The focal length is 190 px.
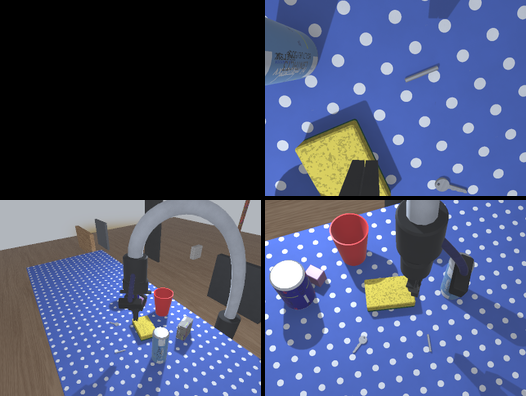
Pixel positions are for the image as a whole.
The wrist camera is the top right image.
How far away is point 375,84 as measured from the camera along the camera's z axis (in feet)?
0.749

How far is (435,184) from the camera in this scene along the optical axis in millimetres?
254

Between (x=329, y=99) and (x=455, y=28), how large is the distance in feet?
0.546

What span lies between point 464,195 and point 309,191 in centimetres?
20.9

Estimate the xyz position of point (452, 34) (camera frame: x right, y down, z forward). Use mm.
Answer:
(65, -72, 226)

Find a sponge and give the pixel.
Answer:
[335,159]

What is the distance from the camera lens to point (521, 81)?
242 millimetres

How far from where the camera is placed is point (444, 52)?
0.229 metres

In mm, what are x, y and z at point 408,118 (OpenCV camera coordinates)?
(16, 25, 239)

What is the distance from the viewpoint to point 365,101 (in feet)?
0.758

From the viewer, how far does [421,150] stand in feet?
0.813

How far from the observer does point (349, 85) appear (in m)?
0.226

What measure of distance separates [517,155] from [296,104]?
0.290 meters

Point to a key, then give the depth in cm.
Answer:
[446,185], 25.5 cm

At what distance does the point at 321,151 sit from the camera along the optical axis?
20.9 cm

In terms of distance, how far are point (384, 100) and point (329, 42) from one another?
9.1 cm
